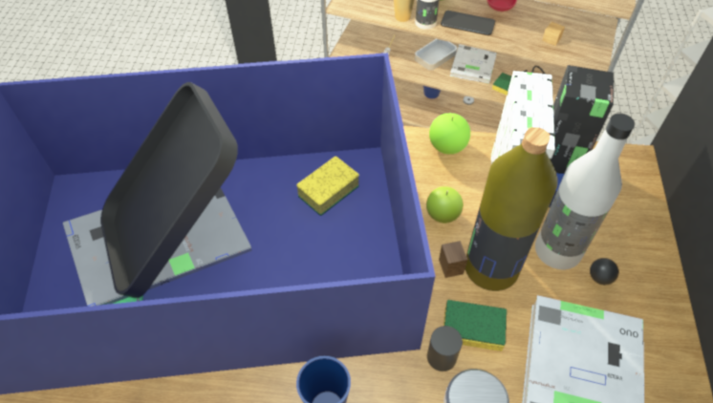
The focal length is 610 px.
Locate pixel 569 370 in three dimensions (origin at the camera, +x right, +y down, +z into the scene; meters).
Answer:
(0.294, 0.233, 0.842)

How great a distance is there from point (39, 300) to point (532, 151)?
763 mm

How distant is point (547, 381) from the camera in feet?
2.73

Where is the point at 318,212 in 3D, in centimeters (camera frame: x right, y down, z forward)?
(-6.4, 1.9, 102.5)

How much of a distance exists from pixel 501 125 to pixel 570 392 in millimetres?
437

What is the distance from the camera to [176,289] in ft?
3.12

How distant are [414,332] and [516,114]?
35.2cm

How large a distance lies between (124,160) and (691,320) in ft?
3.16

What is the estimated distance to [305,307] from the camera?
74.2cm

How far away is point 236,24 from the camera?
2368mm

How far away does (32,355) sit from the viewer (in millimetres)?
768

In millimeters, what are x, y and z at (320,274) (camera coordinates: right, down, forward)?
(-57, 116, 965)

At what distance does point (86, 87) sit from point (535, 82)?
0.69 metres

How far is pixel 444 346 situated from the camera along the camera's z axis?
83.3cm

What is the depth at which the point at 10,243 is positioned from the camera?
91.3 cm

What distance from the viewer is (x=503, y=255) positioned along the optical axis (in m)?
0.86

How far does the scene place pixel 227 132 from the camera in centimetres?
76.2
